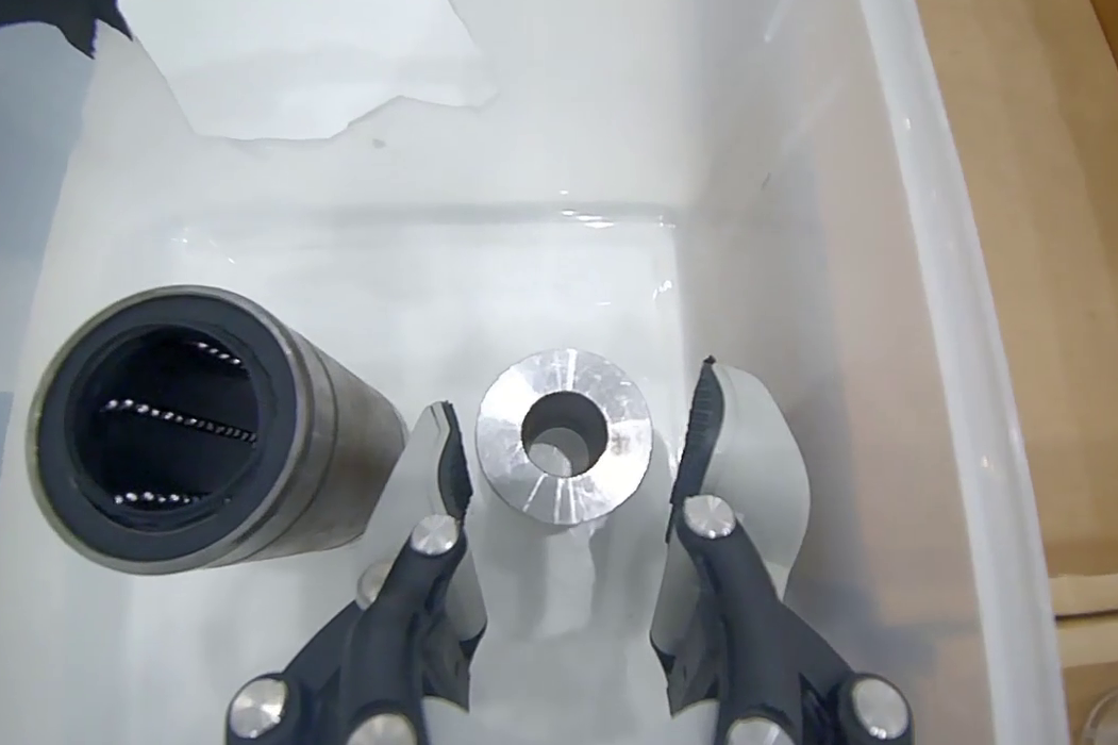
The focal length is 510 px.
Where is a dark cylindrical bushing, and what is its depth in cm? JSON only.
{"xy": [188, 431], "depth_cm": 10.6}
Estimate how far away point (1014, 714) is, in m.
0.06
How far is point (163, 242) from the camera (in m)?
0.16
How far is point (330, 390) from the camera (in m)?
0.10
